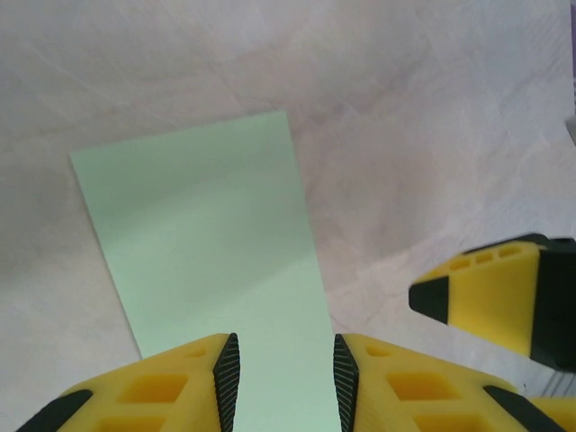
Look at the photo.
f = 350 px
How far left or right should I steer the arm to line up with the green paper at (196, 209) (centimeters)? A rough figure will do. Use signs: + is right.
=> -4
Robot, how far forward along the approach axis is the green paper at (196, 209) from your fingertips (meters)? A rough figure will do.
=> 0.06
